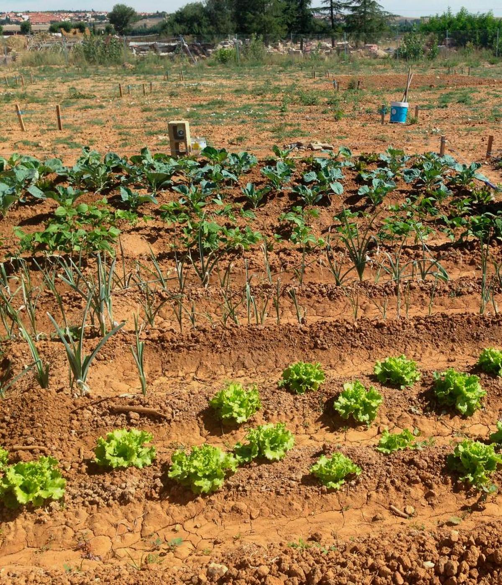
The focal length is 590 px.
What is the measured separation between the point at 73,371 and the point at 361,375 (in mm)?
2128

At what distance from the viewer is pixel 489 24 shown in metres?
36.8

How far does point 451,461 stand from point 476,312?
84.6 inches

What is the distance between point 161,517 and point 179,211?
4799 mm

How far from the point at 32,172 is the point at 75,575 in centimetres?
594

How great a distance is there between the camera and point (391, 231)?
22.1 feet

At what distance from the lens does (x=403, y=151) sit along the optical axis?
8.35 metres

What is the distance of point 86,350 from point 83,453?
107 centimetres

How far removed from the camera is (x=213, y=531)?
3365 millimetres

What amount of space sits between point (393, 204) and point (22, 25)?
208 feet

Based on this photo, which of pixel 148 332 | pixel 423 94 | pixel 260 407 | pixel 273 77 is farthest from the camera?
pixel 273 77

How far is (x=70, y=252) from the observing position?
20.6ft

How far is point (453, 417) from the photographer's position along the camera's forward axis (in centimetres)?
417

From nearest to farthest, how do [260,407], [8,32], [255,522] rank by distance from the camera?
[255,522] < [260,407] < [8,32]

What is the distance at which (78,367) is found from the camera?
406cm

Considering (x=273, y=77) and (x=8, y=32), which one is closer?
(x=273, y=77)

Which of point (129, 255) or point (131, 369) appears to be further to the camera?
point (129, 255)

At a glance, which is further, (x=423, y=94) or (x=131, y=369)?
(x=423, y=94)

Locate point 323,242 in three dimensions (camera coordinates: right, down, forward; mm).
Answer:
(801, -554, 6562)

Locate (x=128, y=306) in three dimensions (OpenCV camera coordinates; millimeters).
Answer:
(-1139, 132, 5535)

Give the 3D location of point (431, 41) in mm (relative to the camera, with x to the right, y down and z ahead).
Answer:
(9702, -13545, 32031)

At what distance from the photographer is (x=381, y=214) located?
25.1 feet

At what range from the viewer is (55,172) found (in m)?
8.23
